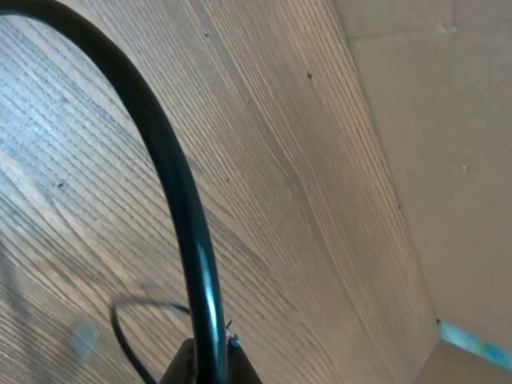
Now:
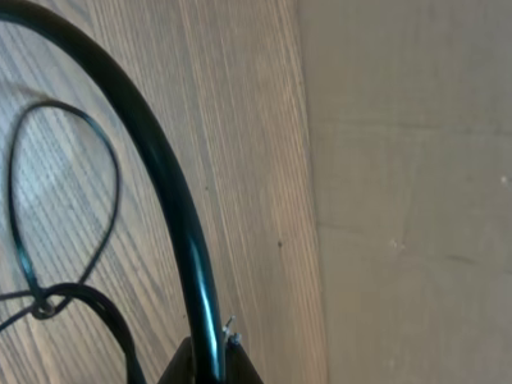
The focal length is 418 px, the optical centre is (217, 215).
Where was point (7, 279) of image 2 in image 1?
[33, 193]
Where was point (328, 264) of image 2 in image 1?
[370, 82]
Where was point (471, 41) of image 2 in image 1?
out of view
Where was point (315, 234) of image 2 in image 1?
[348, 53]
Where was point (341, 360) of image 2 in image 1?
[407, 181]
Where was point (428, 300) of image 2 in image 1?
[494, 84]
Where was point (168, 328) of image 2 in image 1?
[214, 196]
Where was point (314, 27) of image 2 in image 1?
out of view
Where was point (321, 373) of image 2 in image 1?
[389, 199]
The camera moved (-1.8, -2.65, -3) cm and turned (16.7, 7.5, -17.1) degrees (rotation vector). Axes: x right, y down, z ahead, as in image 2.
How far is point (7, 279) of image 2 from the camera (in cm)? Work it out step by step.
Same point in image 1: (33, 193)
Lens distortion: small
Corrected for the turn = (33, 193) rotated by (-16.7, -7.5, 17.1) degrees = (-41, 251)
Disparity in x = -41 − 7 = -48 px
Pixels from centre = -41 − 217 = -258 px
Depth = (focal length × move right − pixels from centre × move ahead) ÷ disparity = (418 × (-1.8) − (-258) × (-3)) ÷ (-48) = (-752.4 − 774) ÷ (-48) = -1526.4 ÷ (-48) = 31.8 cm
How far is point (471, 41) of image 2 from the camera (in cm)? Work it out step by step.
Same point in image 1: out of view, so can't triangulate
Depth by eye ≈ 36.6 cm
